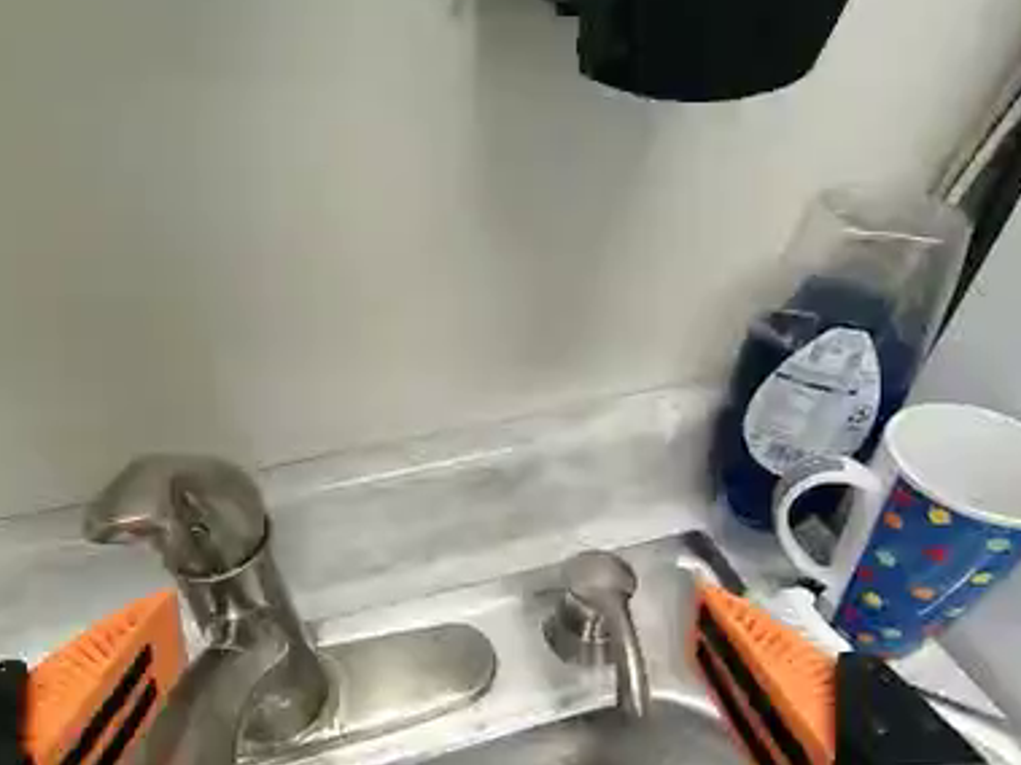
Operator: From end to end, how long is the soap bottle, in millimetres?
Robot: 213 mm.
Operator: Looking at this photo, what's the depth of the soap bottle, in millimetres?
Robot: 347 mm.
